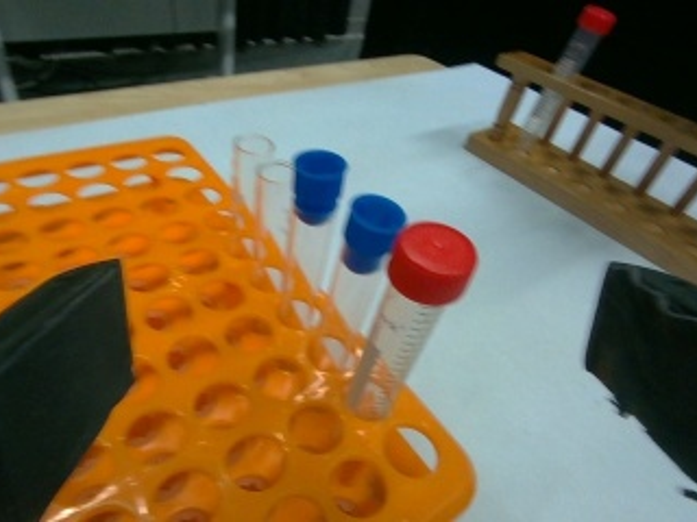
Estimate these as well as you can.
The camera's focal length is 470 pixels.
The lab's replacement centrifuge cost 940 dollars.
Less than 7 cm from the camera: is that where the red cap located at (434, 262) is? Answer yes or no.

No.

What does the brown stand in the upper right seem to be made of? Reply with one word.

Wood

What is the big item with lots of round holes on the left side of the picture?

It is a rack for holding test tubes.

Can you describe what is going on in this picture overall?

A bright orange rack with many round holes sits on a white surface, holding a row of clear tubes, some with blue or red caps. Behind it, a brown stand holds another tube with a red cap. Dark gripper fingers show at the left and right edges.

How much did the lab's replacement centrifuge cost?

It cost 940 dollars.

